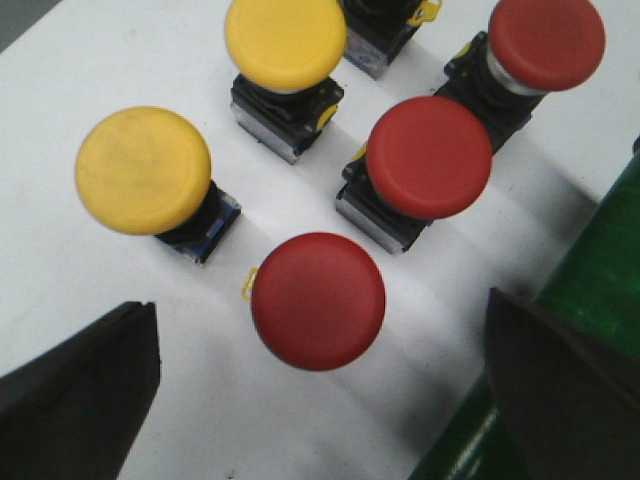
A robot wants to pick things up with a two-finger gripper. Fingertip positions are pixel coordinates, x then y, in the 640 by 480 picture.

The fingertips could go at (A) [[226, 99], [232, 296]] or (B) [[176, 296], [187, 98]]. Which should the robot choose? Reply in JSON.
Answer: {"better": "B", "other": "blocked"}

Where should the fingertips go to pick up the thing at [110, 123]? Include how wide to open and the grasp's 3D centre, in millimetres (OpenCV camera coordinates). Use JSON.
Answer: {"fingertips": [[92, 254], [232, 135]], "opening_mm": 62, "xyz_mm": [-54, -9, 170]}

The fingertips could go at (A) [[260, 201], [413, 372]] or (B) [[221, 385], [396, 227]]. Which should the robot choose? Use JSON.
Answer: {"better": "A", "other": "blocked"}

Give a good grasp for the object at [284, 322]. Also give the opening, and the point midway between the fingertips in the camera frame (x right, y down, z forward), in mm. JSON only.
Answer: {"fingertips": [[270, 225], [359, 386]], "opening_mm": 61, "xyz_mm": [-2, 29, 166]}

